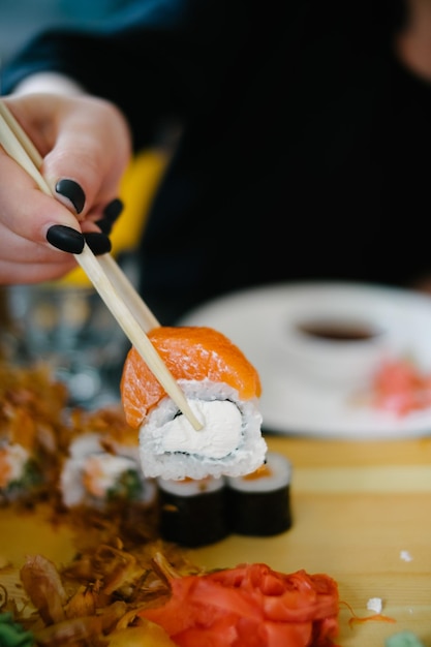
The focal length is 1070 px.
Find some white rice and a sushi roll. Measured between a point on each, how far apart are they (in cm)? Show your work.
White rice: at (198, 459), depth ≈ 34.8 cm
Sushi roll: at (207, 399), depth ≈ 34.8 cm
Offset in the image plane ≈ 2.0 cm
Depth offset = 34.8 − 34.8 = 0.0 cm
Total distance = √(offset in the image plane² + depth offset²) = √(2.0² + 0.0²) = 2.0 cm
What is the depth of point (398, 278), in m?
0.69
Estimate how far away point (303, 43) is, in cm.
60.6
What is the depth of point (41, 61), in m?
0.50
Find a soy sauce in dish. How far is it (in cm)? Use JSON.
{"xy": [339, 331], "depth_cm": 57.2}
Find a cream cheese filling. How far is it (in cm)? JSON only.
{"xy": [210, 433], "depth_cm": 34.1}
